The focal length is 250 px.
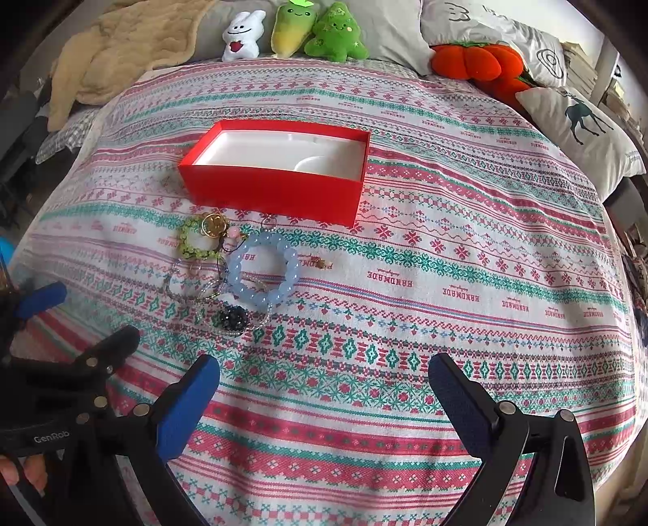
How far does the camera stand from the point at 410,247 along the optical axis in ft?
0.739

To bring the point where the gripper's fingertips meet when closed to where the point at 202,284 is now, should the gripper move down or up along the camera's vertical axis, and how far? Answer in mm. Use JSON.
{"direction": "up", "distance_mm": 37}

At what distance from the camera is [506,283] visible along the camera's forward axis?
0.215 m

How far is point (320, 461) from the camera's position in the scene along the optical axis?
0.139m

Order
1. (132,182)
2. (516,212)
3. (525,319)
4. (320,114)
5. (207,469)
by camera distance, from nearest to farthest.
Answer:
(207,469)
(525,319)
(132,182)
(516,212)
(320,114)

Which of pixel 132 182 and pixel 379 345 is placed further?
pixel 132 182

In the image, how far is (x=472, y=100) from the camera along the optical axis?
31.8cm

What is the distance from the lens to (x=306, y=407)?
6.04 inches

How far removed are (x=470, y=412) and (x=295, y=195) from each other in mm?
205

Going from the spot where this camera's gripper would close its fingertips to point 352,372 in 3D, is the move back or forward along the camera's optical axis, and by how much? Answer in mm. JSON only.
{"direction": "forward", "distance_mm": 42}

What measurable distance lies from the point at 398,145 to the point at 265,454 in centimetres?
37.3

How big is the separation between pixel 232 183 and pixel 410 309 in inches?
7.66

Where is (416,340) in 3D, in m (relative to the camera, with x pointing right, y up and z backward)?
(0.075, -0.046, -0.193)

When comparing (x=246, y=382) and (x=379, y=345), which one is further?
(x=379, y=345)

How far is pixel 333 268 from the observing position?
0.698 ft

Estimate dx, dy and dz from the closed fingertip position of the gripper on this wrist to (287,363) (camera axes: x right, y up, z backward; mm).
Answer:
(-28, -20, -42)

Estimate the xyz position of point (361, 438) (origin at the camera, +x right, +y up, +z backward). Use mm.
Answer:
(25, -105, -147)

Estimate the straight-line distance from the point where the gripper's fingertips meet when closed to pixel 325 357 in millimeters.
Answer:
49

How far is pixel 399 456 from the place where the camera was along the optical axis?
5.56 inches

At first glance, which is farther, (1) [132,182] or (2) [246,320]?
(1) [132,182]

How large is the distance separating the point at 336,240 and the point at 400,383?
0.443 ft

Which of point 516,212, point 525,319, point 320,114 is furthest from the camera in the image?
point 320,114

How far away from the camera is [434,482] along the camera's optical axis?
130 millimetres

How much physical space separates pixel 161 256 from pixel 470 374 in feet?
1.004

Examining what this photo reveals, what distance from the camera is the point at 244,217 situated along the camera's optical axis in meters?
0.238

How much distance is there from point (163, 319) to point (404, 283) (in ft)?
0.701

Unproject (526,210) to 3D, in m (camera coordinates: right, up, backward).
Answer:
(0.294, 0.108, -0.263)
